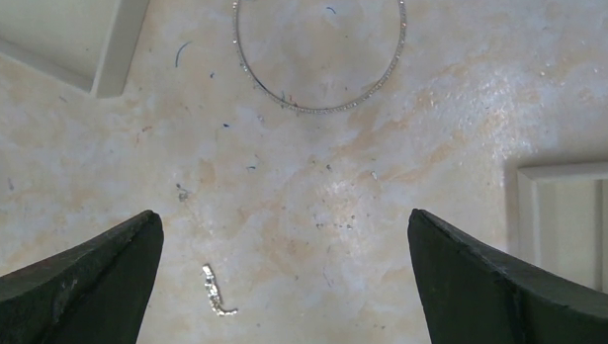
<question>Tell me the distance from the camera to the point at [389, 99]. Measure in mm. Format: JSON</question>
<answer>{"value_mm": 269}</answer>
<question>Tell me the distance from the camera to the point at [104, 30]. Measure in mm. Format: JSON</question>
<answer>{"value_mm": 297}</answer>
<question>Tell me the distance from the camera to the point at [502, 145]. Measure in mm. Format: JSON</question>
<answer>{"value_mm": 261}</answer>
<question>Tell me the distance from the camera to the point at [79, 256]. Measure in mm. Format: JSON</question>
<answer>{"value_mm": 96}</answer>
